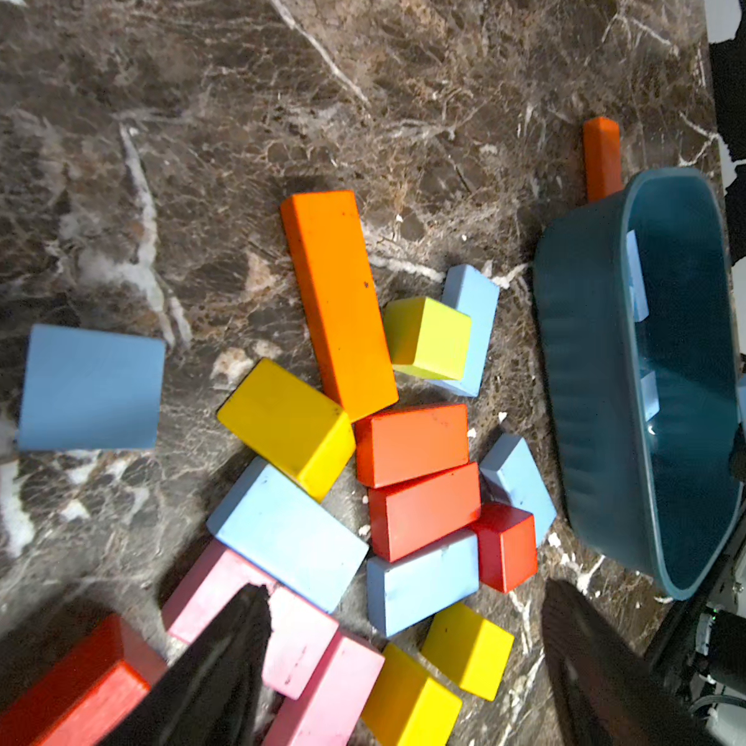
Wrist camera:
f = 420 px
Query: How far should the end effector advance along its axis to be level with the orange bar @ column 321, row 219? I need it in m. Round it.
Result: 0.11 m.
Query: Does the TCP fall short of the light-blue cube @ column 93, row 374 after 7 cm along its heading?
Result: no
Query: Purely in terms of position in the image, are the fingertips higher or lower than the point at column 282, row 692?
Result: The fingertips are higher in the image.
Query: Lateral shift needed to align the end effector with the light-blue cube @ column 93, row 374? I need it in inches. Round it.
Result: 3 in to the left to line up with the light-blue cube @ column 93, row 374.
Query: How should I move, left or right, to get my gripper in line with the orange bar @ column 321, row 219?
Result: My answer: left.
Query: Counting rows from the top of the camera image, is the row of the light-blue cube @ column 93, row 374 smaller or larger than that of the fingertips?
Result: The row number is smaller for the light-blue cube @ column 93, row 374.
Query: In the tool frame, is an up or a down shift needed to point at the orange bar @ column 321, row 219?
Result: In the tool frame, the vertical direction toward the orange bar @ column 321, row 219 is up.
